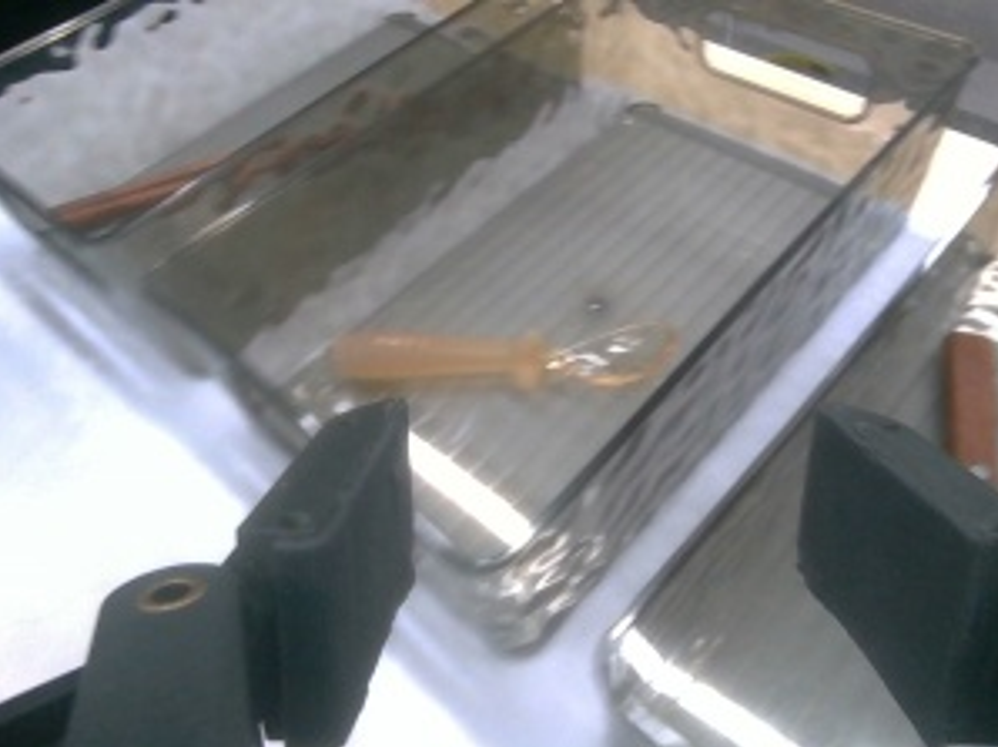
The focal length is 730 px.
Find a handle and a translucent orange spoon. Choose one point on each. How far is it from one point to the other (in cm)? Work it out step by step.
Handle: pixel (373, 356), depth ≈ 28.0 cm
Translucent orange spoon: pixel (617, 360), depth ≈ 28.6 cm
Offset across the image ≈ 9.4 cm
Depth offset = 28.6 - 28.0 = 0.6 cm
Total distance = √(offset across the image² + depth offset²) = √(9.4² + 0.6²) = 9.4 cm
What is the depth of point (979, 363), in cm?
25.4
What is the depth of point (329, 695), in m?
0.070
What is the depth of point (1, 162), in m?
0.333
